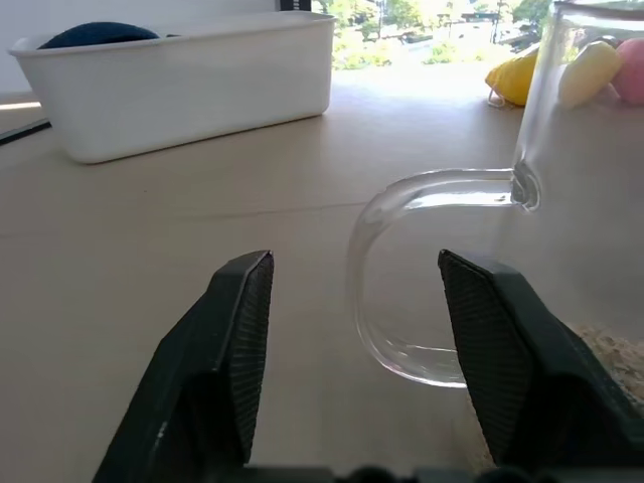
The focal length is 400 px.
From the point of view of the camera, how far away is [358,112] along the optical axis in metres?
0.406

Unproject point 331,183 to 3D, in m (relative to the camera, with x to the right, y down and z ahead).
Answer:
(0.002, -0.041, 0.270)

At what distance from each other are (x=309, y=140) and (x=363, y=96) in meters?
0.148

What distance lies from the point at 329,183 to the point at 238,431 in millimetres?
217

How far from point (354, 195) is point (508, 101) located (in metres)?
0.252

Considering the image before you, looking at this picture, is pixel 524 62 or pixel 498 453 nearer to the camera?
pixel 498 453

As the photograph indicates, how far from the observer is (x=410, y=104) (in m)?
0.418

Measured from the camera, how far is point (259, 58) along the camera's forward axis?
327 millimetres

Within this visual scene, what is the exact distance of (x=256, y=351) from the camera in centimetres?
7.7

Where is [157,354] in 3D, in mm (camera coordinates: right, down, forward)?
(-28, 19, 63)

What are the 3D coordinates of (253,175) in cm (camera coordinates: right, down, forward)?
(-5.7, -5.1, 29.3)

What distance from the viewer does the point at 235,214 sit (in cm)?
24.4

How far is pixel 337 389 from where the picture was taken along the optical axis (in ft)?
0.413

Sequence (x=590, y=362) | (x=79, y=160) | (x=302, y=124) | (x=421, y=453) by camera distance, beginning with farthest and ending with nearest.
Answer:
(x=302, y=124) > (x=79, y=160) > (x=421, y=453) > (x=590, y=362)

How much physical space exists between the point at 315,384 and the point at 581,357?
0.284 feet

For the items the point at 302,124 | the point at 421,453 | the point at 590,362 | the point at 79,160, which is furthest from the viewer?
the point at 302,124

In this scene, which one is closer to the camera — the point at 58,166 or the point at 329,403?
the point at 329,403

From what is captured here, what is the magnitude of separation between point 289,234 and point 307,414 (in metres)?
0.115

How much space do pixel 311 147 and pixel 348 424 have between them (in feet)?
0.844

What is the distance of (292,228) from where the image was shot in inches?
8.85

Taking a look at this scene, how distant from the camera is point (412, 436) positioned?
0.370 feet

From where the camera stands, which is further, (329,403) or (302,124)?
(302,124)

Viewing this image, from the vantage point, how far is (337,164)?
298 mm
